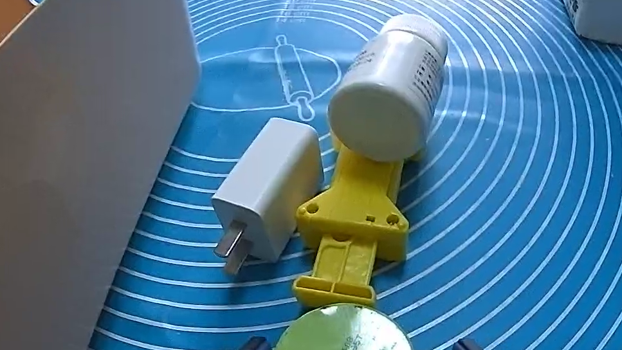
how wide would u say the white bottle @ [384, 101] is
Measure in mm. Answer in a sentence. I'd estimate 35 millimeters.
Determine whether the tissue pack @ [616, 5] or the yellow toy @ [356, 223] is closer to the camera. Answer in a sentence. The yellow toy is closer.
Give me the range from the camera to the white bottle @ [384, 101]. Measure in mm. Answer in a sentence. The camera is 164 millimeters from the white bottle @ [384, 101].
